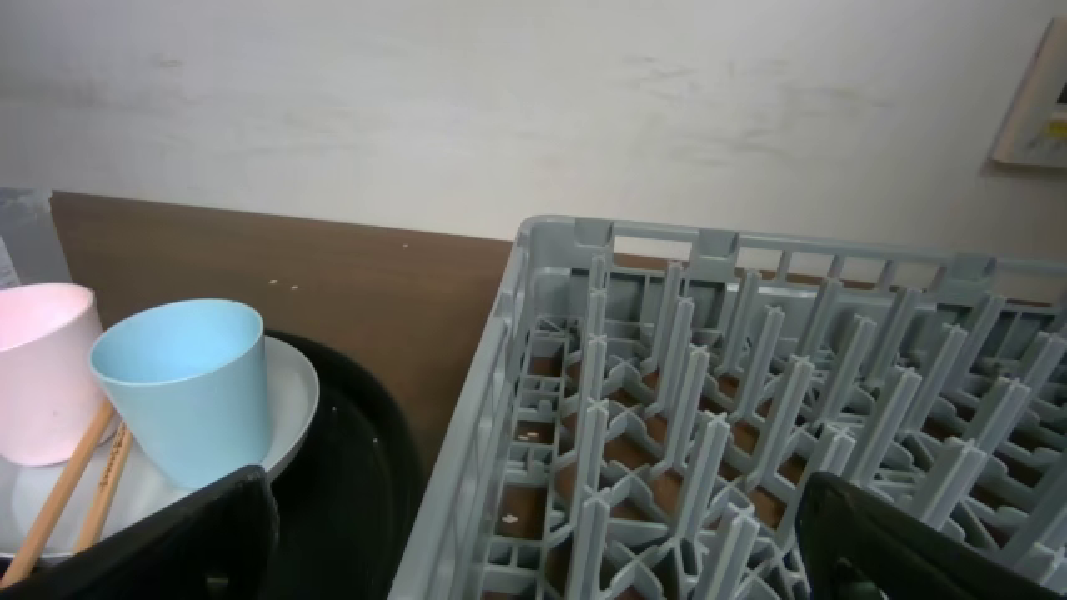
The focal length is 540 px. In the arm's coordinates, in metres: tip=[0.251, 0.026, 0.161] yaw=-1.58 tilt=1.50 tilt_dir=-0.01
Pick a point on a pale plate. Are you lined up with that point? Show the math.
Pale plate: pixel (145, 492)
Where the gripper would land if lowered straight down: below the image
Error right in the image ≈ -0.205 m
Error up in the image ≈ 0.140 m
Image right, in the arm's axes = (cos(yaw), sin(yaw)) = (cos(-1.58), sin(-1.58)) = (-0.009, -1.000)
Image up, in the arm's axes = (-sin(yaw), cos(yaw)) = (1.000, -0.009)
Move = error right * image right + error up * image up = -0.205 * (-0.009, -1.000) + 0.140 * (1.000, -0.009) = (0.142, 0.204) m
Goal = tip + move = (0.251, 0.026) + (0.142, 0.204) = (0.393, 0.230) m
Length of the move = sqrt(0.142^2 + 0.204^2) = 0.249 m
Lined up (within 0.02 m)? 0.249 >= 0.02, so no
